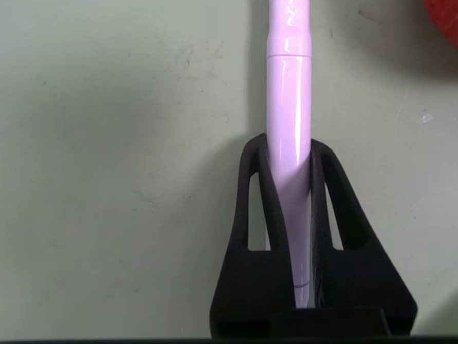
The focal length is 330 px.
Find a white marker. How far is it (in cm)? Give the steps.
Pixel: (288, 101)
Opposite edges: (267, 140), (310, 140)
Apparent span = 310 − 267 = 43 px
Physical span ≈ 1.8 cm
Depth = focal length × physical span / apparent span = 330 × 1.8 / 43 = 13.8 cm
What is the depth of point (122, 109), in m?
0.13
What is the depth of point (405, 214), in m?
0.13
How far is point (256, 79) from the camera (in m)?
0.13
